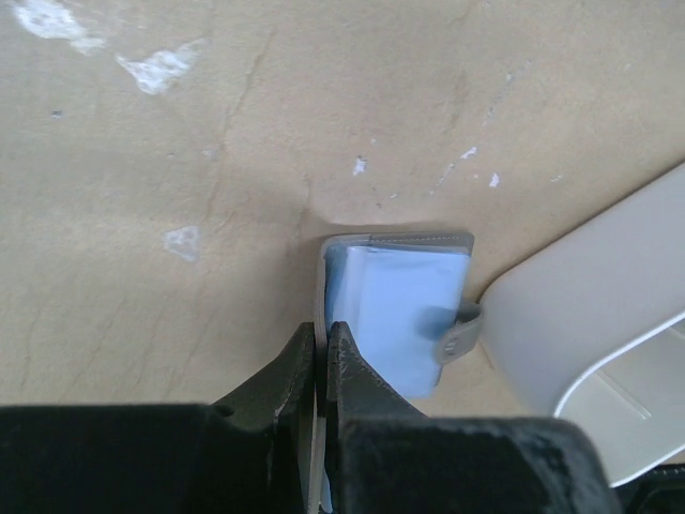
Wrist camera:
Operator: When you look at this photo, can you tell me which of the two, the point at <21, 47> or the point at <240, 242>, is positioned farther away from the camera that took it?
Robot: point at <240, 242>
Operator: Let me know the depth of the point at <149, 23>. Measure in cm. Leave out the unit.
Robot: 15
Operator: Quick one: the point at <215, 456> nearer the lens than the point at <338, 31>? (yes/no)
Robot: Yes
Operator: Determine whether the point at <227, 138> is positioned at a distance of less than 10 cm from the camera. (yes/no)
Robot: No
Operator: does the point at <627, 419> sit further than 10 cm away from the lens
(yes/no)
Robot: Yes
